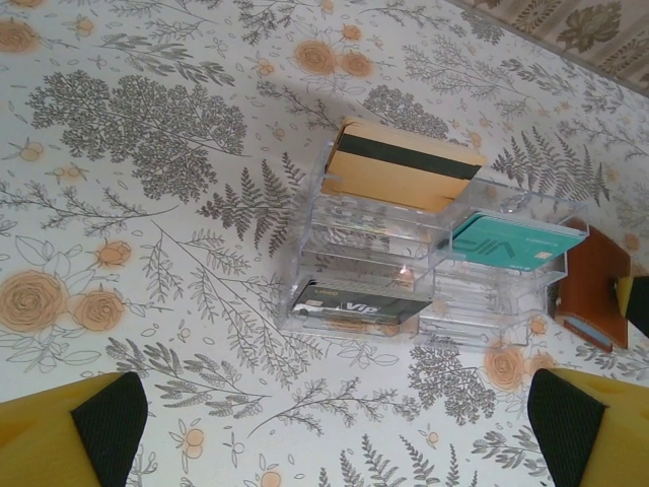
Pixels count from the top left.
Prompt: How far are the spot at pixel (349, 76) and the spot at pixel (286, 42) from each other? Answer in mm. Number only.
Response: 67

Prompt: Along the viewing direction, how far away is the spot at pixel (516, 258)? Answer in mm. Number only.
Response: 292

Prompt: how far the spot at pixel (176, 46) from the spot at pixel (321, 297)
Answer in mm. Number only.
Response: 249

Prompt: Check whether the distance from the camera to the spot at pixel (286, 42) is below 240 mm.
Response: No

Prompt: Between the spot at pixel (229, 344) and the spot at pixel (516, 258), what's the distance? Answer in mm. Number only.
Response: 218

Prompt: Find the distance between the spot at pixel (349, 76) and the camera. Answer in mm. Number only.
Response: 380

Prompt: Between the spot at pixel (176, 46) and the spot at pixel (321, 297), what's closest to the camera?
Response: spot at pixel (321, 297)

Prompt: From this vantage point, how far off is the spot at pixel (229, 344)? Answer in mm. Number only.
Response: 277

